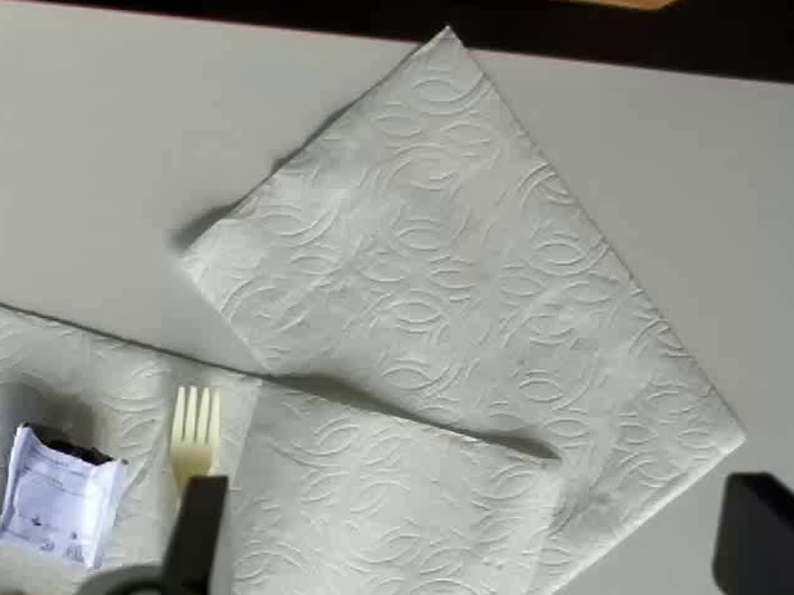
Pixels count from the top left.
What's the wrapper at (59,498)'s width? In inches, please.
2
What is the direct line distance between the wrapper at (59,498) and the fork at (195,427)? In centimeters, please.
8
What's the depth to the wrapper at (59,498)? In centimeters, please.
47
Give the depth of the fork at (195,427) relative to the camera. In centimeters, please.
48
